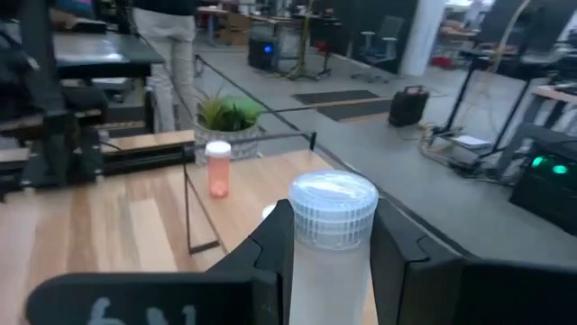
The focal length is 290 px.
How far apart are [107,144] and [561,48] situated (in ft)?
10.88

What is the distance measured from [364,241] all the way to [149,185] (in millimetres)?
596

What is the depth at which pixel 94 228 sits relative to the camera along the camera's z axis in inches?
18.52

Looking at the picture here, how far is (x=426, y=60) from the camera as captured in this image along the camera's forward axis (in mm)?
5030

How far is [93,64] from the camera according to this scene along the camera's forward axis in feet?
2.84

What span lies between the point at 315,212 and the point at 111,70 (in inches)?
40.73

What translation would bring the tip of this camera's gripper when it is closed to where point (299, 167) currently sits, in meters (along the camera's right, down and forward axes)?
(0.000, -0.015, 0.314)

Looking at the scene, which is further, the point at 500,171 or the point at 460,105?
the point at 460,105

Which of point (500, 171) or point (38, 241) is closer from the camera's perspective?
point (38, 241)

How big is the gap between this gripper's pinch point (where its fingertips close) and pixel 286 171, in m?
0.30

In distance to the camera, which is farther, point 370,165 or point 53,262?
point 370,165

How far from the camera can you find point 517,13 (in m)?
2.35

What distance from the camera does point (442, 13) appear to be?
4.80 meters

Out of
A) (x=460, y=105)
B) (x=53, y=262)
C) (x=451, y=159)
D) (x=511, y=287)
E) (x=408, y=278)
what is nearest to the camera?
(x=511, y=287)

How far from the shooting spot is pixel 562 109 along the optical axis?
90.97 inches

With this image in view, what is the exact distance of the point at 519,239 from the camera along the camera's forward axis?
1862 mm

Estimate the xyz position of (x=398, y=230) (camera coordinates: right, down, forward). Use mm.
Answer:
(28, 18, 78)

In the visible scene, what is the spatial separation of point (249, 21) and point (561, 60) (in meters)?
4.55

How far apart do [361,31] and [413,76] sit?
122.2cm

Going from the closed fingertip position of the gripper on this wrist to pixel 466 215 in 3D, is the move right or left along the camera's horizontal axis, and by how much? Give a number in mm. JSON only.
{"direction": "right", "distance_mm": 1207}

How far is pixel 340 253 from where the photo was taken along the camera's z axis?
0.09 meters

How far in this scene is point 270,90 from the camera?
399.9 centimetres

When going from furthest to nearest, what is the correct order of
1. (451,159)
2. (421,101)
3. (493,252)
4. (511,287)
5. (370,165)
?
(421,101)
(451,159)
(370,165)
(493,252)
(511,287)

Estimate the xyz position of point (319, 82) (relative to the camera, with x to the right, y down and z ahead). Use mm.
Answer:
(429, -1293, 4611)

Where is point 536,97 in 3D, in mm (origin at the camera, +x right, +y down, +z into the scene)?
(1957, -536, 2320)

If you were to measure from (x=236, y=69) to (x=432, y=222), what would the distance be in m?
3.90

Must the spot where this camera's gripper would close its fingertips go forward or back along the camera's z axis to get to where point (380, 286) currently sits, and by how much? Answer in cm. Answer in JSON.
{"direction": "back", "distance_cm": 3.9}
